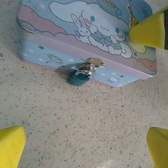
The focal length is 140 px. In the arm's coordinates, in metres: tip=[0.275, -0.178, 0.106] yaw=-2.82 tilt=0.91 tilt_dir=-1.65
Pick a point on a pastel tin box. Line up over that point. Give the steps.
Pastel tin box: at (59, 39)
Where the gripper would land: (53, 133)
Gap right in the image: about -0.019 m (as if seen from straight overhead; perspective puts the point's pixel right of the landing spot)
Gap up in the image: about 0.083 m
Image right, in the arm's axes = (cos(yaw), sin(yaw)) = (cos(-2.82), sin(-2.82)) = (-0.949, -0.316)
Image up, in the arm's axes = (-sin(yaw), cos(yaw)) = (0.316, -0.949)
Move = gap right * image right + gap up * image up = -0.019 * (-0.949, -0.316) + 0.083 * (0.316, -0.949) = (0.044, -0.073) m
Target = tip + move = (0.275, -0.178) + (0.044, -0.073) = (0.319, -0.251) m
Length of the move = sqrt(0.044^2 + (-0.073)^2) = 0.085 m
Lined up already (within 0.02 m)? 0.085 >= 0.02, so no
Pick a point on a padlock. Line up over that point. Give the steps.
Padlock: at (77, 78)
Where the gripper would land: (53, 133)
Gap right in the image: about 0.020 m
Gap up in the image: about 0.067 m
Image right, in the arm's axes = (cos(yaw), sin(yaw)) = (cos(-2.82), sin(-2.82)) = (-0.949, -0.316)
Image up, in the arm's axes = (-sin(yaw), cos(yaw)) = (0.316, -0.949)
Move = gap right * image right + gap up * image up = 0.020 * (-0.949, -0.316) + 0.067 * (0.316, -0.949) = (0.002, -0.070) m
Target = tip + move = (0.275, -0.178) + (0.002, -0.070) = (0.277, -0.248) m
Length of the move = sqrt(0.002^2 + (-0.070)^2) = 0.070 m
Lined up already (within 0.02 m)? 0.070 >= 0.02, so no
